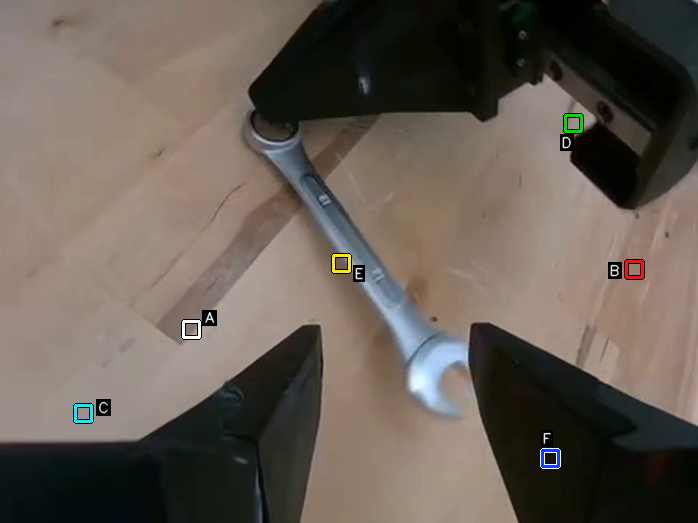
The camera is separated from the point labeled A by 0.137 m.
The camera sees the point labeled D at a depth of 0.230 m.
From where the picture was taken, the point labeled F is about 0.069 m away.
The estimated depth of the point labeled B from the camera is 0.207 m.
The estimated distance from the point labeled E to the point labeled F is 0.101 m.
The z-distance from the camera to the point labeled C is 0.121 m.
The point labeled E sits 0.161 m from the camera.
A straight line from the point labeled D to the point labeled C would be 0.236 m long.
